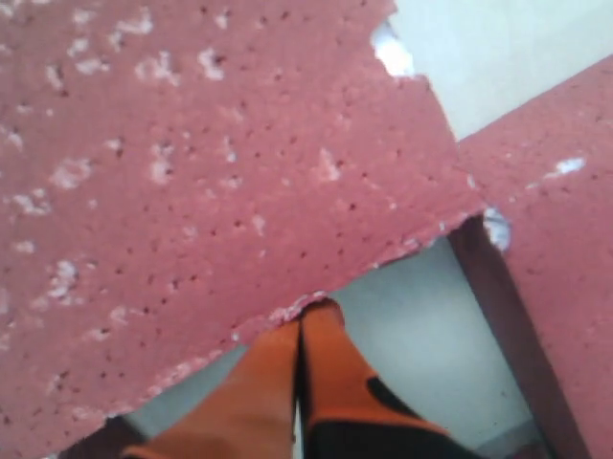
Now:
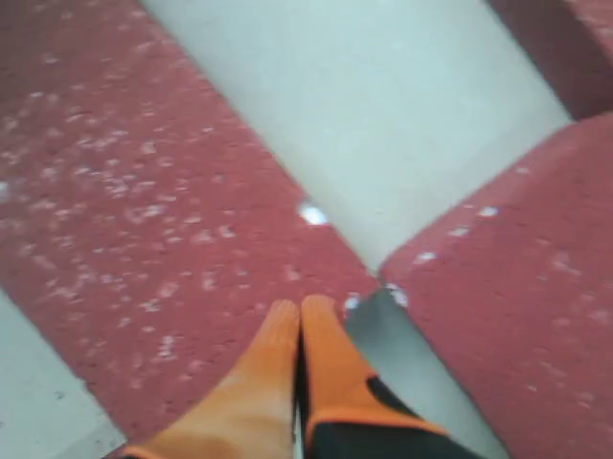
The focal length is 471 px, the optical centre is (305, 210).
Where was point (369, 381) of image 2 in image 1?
on the gripper
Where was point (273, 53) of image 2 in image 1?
out of view
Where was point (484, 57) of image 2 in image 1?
out of view
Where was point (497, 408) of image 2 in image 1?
[583, 407]
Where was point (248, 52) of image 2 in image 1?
out of view
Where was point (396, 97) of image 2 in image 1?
out of view
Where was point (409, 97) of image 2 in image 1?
out of view
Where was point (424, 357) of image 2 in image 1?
[452, 306]
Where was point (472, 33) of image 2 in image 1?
out of view
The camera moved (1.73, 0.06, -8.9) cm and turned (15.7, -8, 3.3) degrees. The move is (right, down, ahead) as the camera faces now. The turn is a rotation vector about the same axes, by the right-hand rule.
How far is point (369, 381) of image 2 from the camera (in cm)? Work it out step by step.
In image 1: it moves with the camera, so can't triangulate
Estimated depth ≈ 8.1 cm
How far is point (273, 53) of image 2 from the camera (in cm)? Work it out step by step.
In image 1: out of view, so can't triangulate
Estimated depth ≈ 22.3 cm
